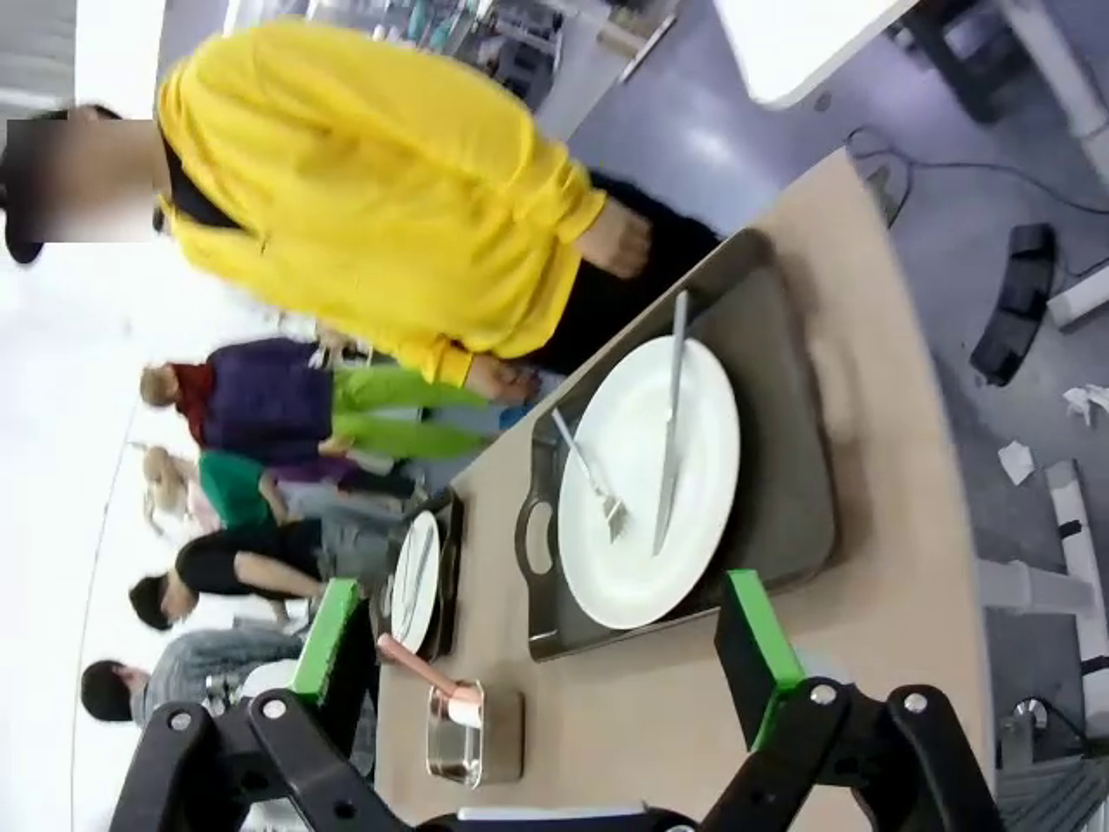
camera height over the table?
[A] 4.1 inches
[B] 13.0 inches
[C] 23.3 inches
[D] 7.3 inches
[B]
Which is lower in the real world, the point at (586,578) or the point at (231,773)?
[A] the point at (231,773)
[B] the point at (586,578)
[B]
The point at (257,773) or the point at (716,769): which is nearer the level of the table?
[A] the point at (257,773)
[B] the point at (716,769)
[B]
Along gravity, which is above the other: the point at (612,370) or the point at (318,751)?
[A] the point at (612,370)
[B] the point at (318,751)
[B]
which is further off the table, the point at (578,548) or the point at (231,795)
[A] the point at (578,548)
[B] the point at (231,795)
[B]
